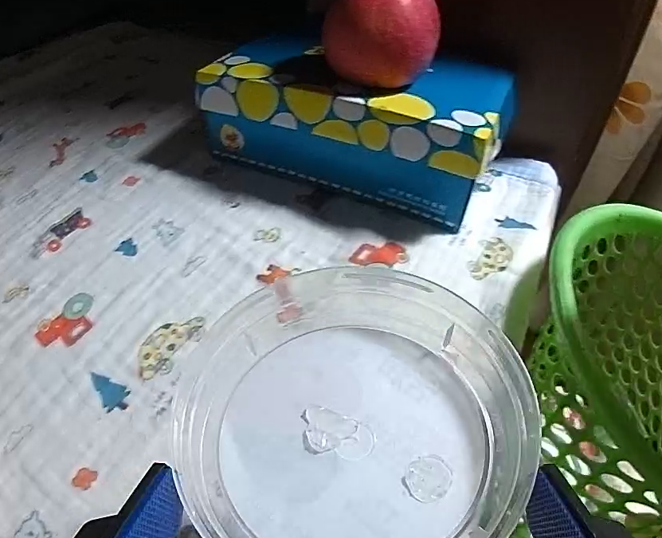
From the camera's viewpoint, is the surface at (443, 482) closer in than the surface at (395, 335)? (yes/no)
Yes.
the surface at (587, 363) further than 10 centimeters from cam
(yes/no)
Yes.
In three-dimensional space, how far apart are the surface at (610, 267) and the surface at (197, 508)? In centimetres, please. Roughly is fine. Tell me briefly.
They're about 36 centimeters apart.
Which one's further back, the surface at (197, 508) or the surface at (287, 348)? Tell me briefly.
Farther: the surface at (287, 348)
